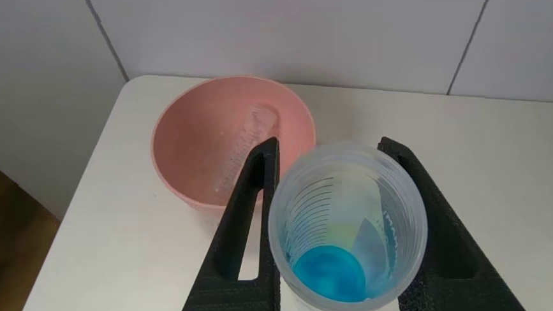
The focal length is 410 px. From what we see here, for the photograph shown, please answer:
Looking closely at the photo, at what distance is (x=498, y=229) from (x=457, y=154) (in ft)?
0.299

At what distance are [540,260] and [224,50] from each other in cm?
39.3

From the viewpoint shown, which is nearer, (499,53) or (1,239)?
(499,53)

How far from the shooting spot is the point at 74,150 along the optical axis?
0.724 m

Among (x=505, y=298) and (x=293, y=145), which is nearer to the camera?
(x=505, y=298)

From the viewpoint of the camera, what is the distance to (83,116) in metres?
0.629

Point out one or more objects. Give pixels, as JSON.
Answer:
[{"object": "blue-pigment test tube", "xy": [347, 231]}]

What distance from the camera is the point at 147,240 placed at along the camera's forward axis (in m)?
0.421

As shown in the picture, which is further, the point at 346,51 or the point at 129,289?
the point at 346,51

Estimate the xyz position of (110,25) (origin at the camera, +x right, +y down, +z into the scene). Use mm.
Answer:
(-182, -143, 465)

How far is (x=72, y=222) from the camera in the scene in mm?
438

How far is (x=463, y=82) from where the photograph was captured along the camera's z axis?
466 mm

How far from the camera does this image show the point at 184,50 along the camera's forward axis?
483 mm

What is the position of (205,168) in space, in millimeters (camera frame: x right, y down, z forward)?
(-73, 14, 435)

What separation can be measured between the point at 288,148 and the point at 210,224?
0.370ft

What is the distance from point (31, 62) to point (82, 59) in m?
0.074

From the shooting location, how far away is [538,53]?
419 millimetres

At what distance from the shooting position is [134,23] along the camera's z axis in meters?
0.459
